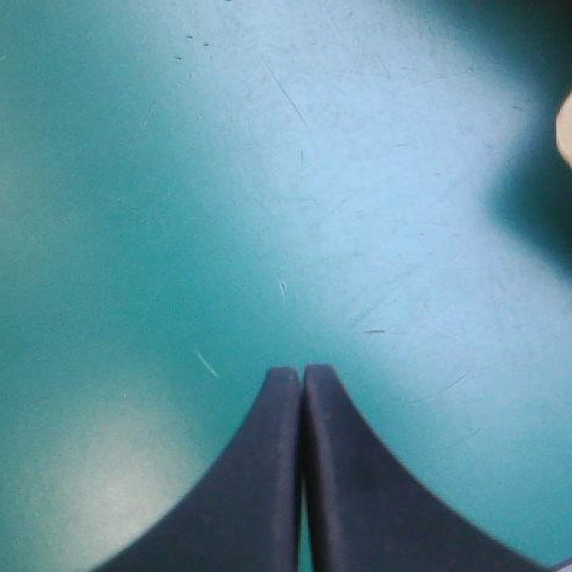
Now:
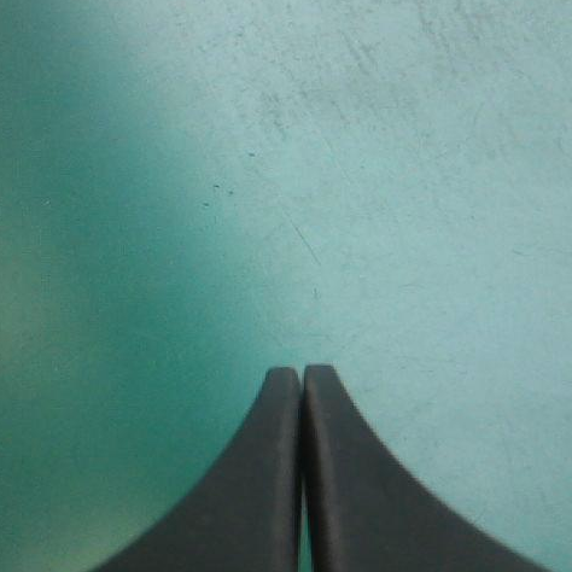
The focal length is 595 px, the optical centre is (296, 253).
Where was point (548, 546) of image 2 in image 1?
[531, 397]
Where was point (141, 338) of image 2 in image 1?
[118, 205]
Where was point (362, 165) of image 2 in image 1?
[352, 11]
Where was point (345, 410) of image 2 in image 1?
on the gripper
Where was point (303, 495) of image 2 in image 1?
on the gripper
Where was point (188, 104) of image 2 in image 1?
out of view
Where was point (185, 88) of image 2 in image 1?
out of view
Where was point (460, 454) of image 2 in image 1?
[448, 314]
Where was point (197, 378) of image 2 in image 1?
[179, 245]
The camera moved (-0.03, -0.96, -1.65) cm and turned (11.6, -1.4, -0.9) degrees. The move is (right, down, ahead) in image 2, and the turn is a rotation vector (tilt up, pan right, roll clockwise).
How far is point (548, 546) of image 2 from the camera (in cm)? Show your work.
Match in image 1: (531, 397)
Lens distortion: small
With the camera's turn undone = (531, 397) rotated by (-11.6, 1.4, 0.9) degrees = (563, 540)
Parallax in x = 563 - 548 = 15 px
Pixels from centre = 563 - 296 = 267 px
Depth = (focal length * move right - pixels from centre * move ahead) / parallax = (595 * (-0.03) - 267 * (-1.65)) / 15 = (-17.85 - (-440.55)) / 15 = 422.7 / 15 = 28.2 cm
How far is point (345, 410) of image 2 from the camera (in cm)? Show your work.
Match in image 1: it moves with the camera, so can't triangulate
Estimated depth ≈ 9.7 cm
